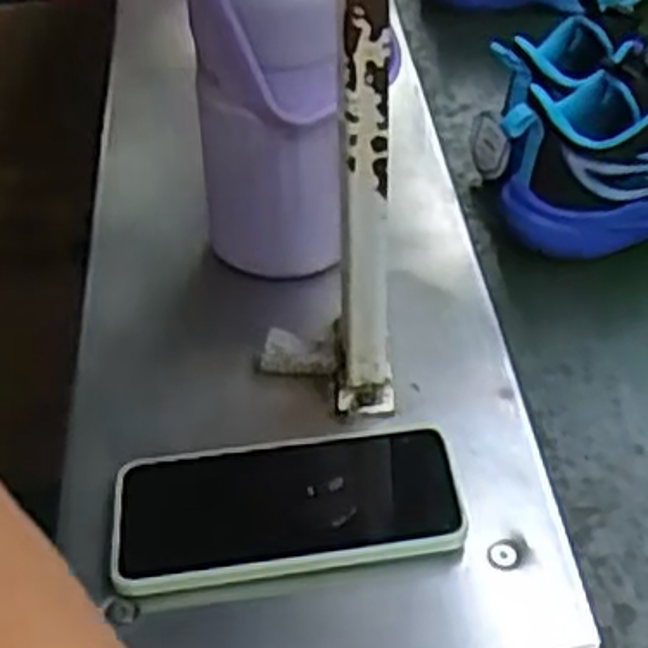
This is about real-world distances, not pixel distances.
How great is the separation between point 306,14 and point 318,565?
278 mm

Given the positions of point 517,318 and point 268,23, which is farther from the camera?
point 517,318

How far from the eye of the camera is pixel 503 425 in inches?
23.15

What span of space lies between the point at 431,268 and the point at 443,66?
33.4 centimetres

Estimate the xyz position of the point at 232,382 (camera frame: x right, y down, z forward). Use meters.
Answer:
(-0.049, 0.032, 0.631)

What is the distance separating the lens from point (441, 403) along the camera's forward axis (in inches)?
23.93

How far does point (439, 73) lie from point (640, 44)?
0.231 meters

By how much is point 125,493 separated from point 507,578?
0.623 feet

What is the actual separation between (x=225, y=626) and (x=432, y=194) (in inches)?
13.80

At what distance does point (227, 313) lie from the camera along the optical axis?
2.246ft

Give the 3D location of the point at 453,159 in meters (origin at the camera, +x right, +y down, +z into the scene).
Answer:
(0.100, -0.126, 0.846)

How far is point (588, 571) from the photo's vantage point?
545 millimetres

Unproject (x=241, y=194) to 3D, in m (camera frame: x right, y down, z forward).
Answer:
(-0.046, -0.074, 0.651)

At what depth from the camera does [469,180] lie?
32.22 inches

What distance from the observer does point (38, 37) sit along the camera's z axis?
133.7 centimetres

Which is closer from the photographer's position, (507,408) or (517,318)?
(507,408)

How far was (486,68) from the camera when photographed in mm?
903

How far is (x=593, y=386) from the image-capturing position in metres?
0.643

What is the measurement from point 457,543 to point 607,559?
8.3 cm

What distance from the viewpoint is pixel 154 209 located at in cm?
78.8
